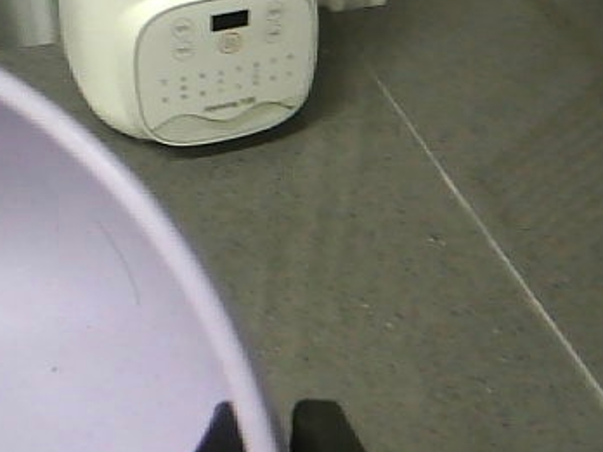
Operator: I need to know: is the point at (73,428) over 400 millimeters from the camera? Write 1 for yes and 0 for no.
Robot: 0
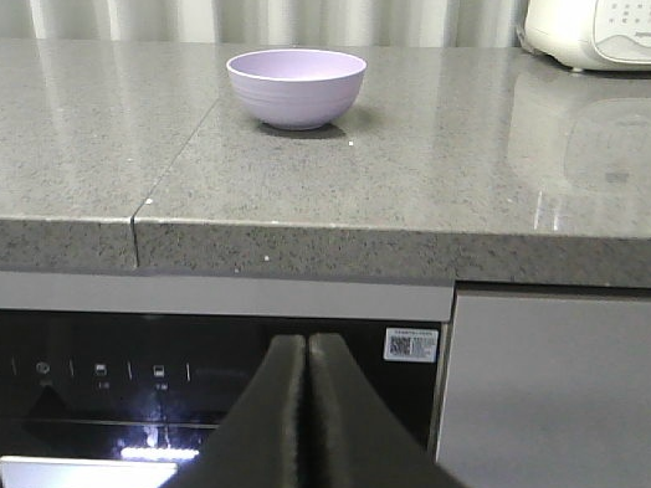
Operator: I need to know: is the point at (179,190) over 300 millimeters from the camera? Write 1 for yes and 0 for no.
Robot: 1
